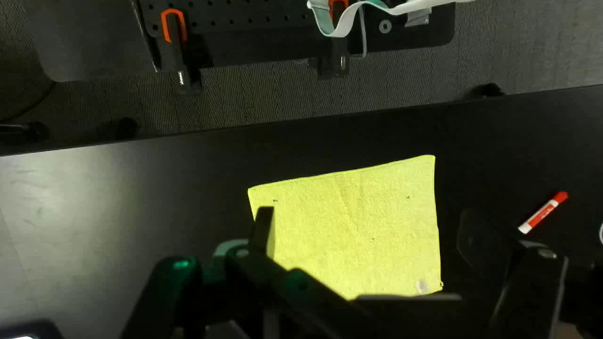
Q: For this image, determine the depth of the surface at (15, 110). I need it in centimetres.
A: The surface at (15, 110) sits about 125.0 cm away.
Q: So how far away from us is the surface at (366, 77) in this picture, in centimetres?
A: Maybe 143.0 cm.
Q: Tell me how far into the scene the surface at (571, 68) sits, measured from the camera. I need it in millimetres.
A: That's 1563 mm.
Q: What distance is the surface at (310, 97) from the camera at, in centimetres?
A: Roughly 142.0 cm.
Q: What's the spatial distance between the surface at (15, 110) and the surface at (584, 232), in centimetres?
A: Best guess: 177.0 cm.
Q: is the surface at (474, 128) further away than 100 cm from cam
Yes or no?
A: No
